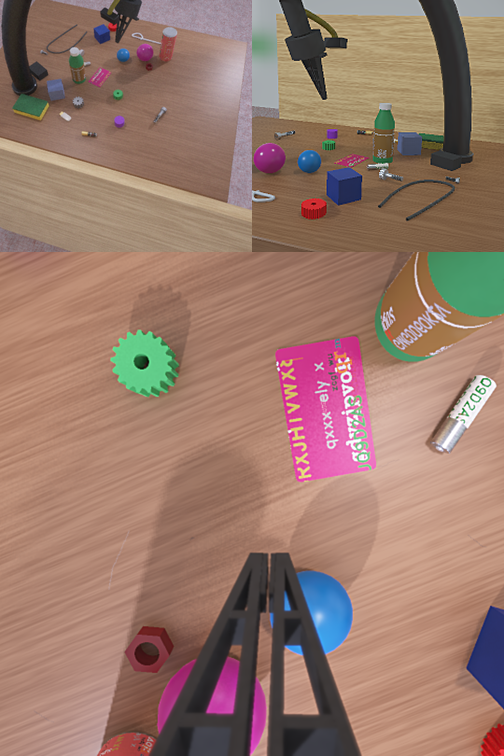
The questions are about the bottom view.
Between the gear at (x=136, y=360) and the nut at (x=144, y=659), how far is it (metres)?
Estimated: 0.194 metres.

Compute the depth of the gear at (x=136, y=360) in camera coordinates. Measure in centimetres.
25.3 centimetres from the camera.

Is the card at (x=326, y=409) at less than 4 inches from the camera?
No.

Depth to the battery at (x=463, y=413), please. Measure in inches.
Its depth is about 9.8 inches.

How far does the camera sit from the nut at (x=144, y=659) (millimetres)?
About 284 millimetres from the camera.

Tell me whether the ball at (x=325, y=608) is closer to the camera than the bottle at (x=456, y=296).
No.

